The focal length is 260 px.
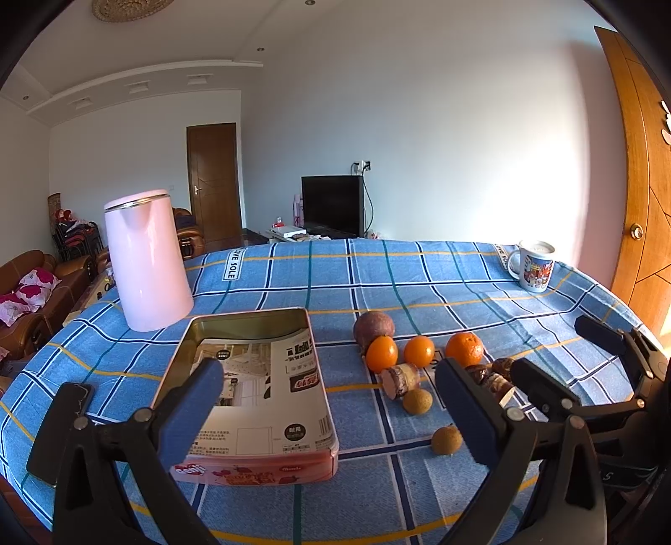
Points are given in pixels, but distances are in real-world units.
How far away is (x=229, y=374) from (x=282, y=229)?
7.406 feet

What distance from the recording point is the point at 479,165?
1.075 m

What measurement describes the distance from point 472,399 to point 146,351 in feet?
1.226

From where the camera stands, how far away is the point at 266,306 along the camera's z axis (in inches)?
16.21

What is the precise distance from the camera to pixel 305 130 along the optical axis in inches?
86.90

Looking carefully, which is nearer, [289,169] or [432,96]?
[432,96]

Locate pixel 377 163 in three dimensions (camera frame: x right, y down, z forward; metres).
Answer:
(0.345, -0.873, 1.641)

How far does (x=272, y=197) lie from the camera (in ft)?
10.502

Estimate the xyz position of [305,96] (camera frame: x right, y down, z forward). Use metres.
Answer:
(-0.232, -1.906, 2.039)

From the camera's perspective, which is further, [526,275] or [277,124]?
[277,124]

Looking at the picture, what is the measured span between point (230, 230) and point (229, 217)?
22.8cm

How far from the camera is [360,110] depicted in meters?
1.583

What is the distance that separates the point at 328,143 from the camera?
2.003 meters

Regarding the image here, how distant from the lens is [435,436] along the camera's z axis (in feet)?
0.558

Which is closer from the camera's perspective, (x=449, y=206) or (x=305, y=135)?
(x=449, y=206)

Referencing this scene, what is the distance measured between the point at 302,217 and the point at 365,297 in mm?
2175

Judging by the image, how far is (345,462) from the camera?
0.560 ft

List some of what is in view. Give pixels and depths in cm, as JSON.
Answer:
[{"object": "pink tin", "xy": [251, 398], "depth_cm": 23.4}]
